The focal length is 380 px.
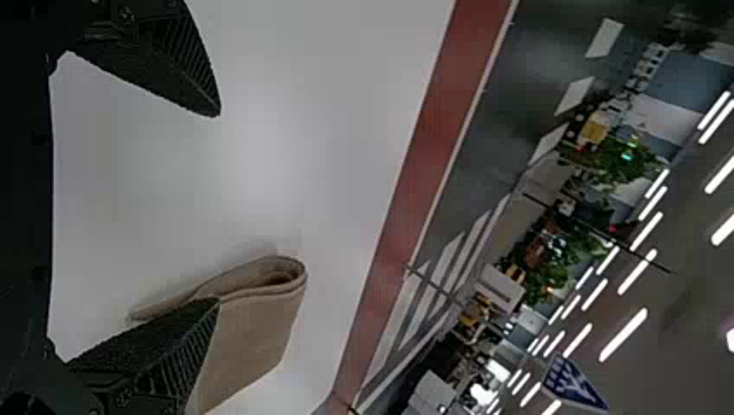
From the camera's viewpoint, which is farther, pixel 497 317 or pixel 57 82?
pixel 497 317

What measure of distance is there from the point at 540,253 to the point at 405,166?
7586 millimetres

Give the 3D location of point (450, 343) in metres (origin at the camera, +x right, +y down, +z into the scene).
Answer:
(1.895, 3.115, 8.469)

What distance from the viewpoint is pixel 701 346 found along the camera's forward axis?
4.58 meters

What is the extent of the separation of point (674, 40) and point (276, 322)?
1385.7cm

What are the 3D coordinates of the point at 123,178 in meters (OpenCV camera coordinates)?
(-0.177, -0.020, 0.271)

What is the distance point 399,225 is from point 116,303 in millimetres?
2816

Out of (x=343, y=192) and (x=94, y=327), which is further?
(x=343, y=192)

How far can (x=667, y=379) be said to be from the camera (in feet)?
15.81

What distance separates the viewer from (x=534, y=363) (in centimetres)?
797.7

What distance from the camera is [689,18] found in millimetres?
10141

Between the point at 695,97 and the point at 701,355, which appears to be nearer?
the point at 701,355

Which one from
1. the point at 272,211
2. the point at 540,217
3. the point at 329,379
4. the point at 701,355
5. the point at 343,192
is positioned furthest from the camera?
the point at 540,217

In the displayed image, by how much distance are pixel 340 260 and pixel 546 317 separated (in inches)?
365.71

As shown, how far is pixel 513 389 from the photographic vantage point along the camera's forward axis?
799.0cm

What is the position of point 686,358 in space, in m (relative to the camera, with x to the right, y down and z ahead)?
(4.036, 1.938, 4.697)

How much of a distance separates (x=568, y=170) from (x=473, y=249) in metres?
4.22

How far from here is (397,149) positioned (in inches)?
22.70

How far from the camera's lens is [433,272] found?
15.932 ft

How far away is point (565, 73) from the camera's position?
16.353ft

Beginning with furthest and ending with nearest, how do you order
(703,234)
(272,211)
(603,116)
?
(603,116) → (703,234) → (272,211)

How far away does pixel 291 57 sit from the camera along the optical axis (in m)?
0.33

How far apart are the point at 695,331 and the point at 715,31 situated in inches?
373.41
